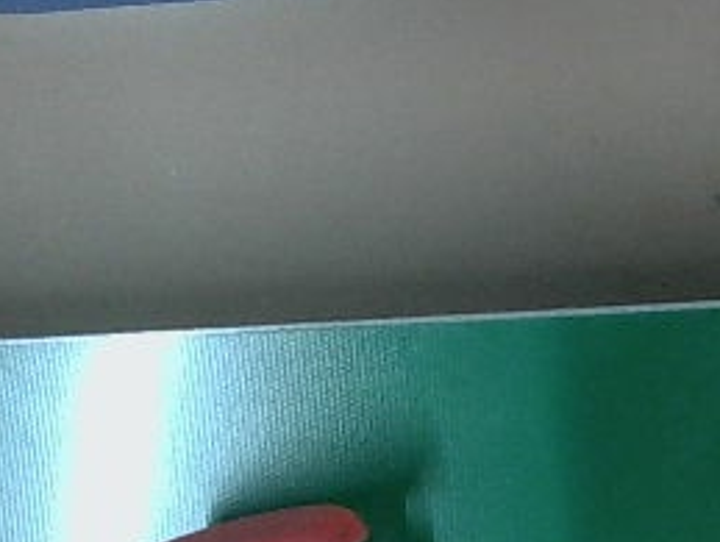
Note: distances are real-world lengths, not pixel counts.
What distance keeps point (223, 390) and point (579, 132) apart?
108mm

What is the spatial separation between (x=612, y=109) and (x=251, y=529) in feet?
0.432

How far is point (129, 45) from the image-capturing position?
0.312 meters

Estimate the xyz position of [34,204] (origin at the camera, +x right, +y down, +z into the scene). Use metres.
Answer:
(-0.075, -0.015, 0.314)

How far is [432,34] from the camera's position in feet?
0.974

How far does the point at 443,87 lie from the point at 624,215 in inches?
1.96

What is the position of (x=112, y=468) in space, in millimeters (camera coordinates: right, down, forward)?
(-43, 35, 230)

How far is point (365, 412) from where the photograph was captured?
221 millimetres

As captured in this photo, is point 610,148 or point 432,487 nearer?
point 432,487

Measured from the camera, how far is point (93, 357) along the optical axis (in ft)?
0.757

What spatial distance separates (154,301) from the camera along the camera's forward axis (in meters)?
0.306

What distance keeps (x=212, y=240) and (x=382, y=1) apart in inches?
2.61

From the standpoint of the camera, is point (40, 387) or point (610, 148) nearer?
point (40, 387)

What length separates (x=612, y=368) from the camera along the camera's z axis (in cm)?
21.2

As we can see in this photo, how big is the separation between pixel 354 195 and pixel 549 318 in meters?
0.093

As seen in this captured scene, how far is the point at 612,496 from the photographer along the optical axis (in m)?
0.211

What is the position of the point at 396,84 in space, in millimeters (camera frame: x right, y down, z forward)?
(8, -42, 298)

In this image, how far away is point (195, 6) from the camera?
1.015 ft

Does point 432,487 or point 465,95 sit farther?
point 465,95

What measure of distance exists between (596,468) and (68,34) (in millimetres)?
172

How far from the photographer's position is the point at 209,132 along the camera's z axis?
30.6cm
